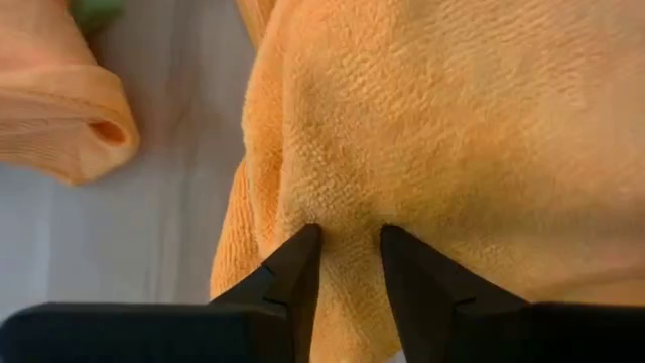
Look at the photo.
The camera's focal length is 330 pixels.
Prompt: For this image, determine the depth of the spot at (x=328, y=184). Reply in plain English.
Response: It's 10.2 cm away.

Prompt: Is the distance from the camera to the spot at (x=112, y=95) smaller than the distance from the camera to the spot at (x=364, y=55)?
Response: No

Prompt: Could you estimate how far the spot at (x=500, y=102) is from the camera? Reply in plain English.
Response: It's 9.8 cm away.

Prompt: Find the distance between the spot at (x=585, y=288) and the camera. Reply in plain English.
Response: The camera is 11.3 cm from the spot at (x=585, y=288).

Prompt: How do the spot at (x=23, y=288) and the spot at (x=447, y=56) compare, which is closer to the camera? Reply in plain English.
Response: The spot at (x=447, y=56).

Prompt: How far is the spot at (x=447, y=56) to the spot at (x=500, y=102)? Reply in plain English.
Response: My estimate is 2.1 cm.

